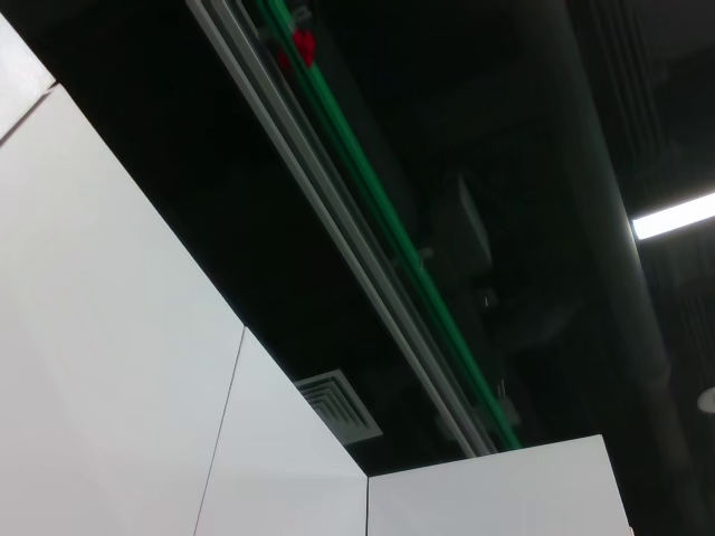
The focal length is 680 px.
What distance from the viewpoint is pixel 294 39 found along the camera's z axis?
8.046 feet

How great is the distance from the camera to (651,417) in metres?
4.01

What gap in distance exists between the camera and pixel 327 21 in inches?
98.79

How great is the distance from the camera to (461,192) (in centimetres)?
297.7

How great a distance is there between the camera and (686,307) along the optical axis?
11.355ft

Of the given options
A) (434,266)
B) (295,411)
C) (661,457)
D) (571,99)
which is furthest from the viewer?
(661,457)

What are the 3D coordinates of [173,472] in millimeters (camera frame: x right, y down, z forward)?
(-182, 208, 707)

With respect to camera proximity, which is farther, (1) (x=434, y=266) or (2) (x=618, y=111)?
(1) (x=434, y=266)

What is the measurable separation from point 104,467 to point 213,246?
7.660ft

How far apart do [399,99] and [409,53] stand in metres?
0.19

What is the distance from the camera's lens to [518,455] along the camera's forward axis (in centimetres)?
115.3

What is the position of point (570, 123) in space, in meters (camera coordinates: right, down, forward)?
(0.893, -0.602, 2.782)

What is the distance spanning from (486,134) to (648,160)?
0.71 meters

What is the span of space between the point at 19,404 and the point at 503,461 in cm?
82.1

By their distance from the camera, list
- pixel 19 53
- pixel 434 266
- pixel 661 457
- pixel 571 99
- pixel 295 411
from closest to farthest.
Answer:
1. pixel 19 53
2. pixel 295 411
3. pixel 571 99
4. pixel 434 266
5. pixel 661 457

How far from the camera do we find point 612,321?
3.50m

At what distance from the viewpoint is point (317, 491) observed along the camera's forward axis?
997 millimetres

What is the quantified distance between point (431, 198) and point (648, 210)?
979mm

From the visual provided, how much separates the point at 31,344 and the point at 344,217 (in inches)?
88.91

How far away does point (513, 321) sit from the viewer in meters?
3.49

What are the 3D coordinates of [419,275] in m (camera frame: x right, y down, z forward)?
(0.317, 0.018, 3.110)

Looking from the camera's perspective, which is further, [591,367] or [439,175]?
[591,367]

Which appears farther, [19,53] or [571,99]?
[571,99]
